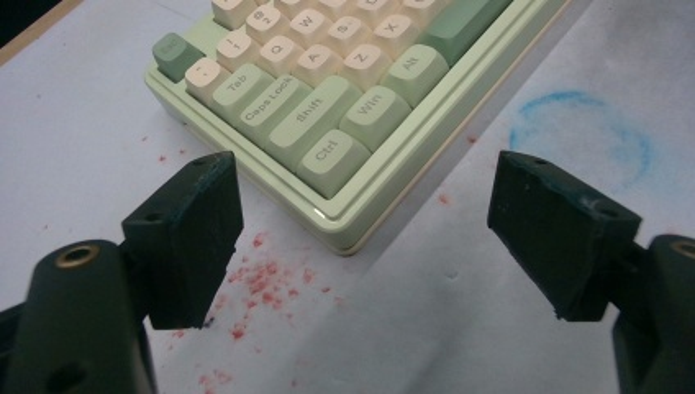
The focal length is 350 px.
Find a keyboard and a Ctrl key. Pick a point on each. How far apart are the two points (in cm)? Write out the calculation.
Keyboard: at (333, 87), depth ≈ 13.5 cm
Ctrl key: at (333, 160), depth ≈ 12.1 cm
Difference in the image plane ≈ 2.9 cm
Depth difference = 13.5 − 12.1 = 1.4 cm
Straight-line distance = √(difference in the image plane² + depth difference²) = √(2.9² + 1.4²) = 3.2 cm
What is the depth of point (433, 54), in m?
0.131
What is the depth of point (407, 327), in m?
0.117
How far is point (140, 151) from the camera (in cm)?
19.4
